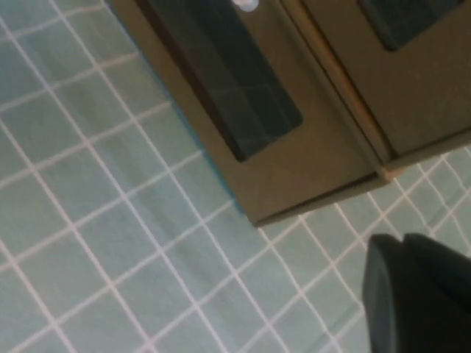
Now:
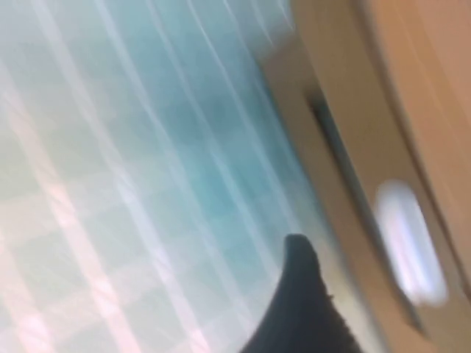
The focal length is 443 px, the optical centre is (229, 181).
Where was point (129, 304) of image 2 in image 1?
out of view
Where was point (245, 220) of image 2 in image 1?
[42, 80]
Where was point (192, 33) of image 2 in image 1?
out of view
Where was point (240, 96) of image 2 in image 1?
out of view
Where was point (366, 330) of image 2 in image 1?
[210, 172]
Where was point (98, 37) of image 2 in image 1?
out of view
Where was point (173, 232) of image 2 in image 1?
out of view
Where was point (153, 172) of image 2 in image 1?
out of view
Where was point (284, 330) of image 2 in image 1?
on the gripper
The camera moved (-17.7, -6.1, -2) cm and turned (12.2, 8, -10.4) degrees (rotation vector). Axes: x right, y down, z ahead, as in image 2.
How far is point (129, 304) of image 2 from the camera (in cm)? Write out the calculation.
Match in image 1: out of view, so can't triangulate
Estimated depth ≈ 25.2 cm
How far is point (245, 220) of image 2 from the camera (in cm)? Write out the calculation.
Match in image 1: (42, 80)
Lens distortion: small
Without the rotation = (42, 80) rotated by (-12.2, -8, 10.4) degrees = (-14, 134)
Parallax in x = -14 - 245 = -259 px
Pixels from centre = -14 - 229 = -243 px
Depth = (focal length × move right - pixels from centre × move ahead) / parallax = (443 × (-17.7) - (-243) × (-2)) / (-259) = (-7841.1 - 486) / (-259) = -8327.1 / (-259) = 32.2 cm
